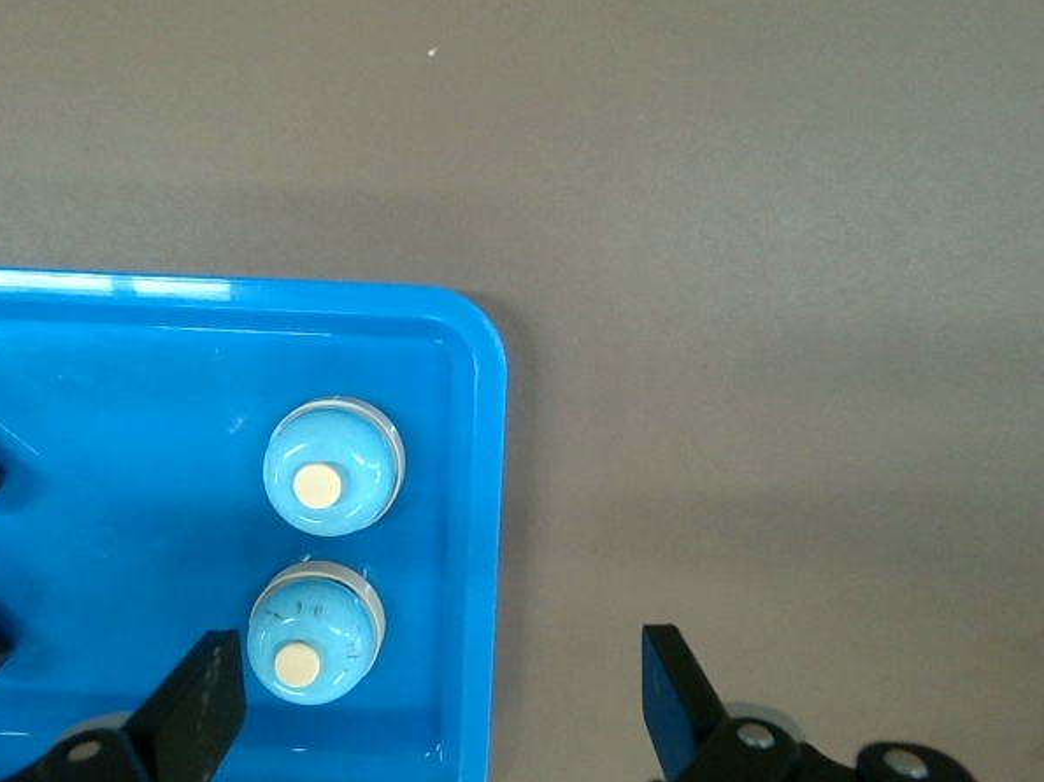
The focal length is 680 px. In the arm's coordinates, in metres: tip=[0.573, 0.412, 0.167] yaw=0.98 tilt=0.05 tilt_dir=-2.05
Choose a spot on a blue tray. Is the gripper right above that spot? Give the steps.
Blue tray: at (125, 397)
Going straight down, the gripper lands at: (474, 491)
Error right in the picture ≈ -0.169 m
Error up in the picture ≈ 0.040 m
Picture right, in the arm's axes = (cos(yaw), sin(yaw)) = (cos(0.98), sin(0.98)) = (0.557, 0.830)
Picture up, in the arm's axes = (-sin(yaw), cos(yaw)) = (-0.830, 0.557)
Move = error right × picture right + error up × picture up = -0.169 × (0.557, 0.830) + 0.040 × (-0.830, 0.557) = (-0.127, -0.118) m
Target = tip + move = (0.573, 0.412) + (-0.127, -0.118) = (0.446, 0.294) m
Length of the move = √((-0.127)² + (-0.118)²) = 0.173 m
Lined up (within 0.02 m)? 0.173 ≥ 0.02, so no
